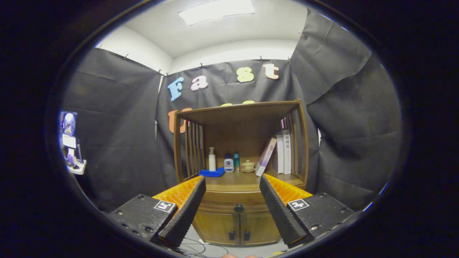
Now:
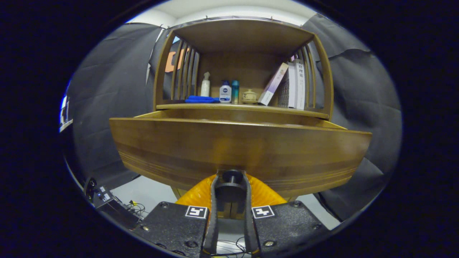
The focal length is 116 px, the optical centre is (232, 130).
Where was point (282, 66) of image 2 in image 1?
[272, 141]
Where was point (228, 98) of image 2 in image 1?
[232, 168]
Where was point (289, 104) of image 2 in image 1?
[279, 171]
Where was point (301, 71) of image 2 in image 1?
[287, 142]
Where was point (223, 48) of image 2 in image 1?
[221, 121]
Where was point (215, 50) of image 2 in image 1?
[215, 123]
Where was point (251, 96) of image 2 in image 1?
[249, 167]
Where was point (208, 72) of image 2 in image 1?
[212, 147]
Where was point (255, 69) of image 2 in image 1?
[251, 139]
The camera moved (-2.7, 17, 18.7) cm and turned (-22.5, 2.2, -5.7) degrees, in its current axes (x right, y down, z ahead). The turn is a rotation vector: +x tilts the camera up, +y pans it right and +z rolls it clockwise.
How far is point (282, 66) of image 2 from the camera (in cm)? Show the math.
Match in image 1: (272, 141)
Lens distortion: too large to triangulate
Depth ≈ 37.9 cm
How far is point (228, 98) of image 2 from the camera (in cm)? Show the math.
Match in image 1: (232, 168)
Lens distortion: too large to triangulate
Depth ≈ 57.3 cm
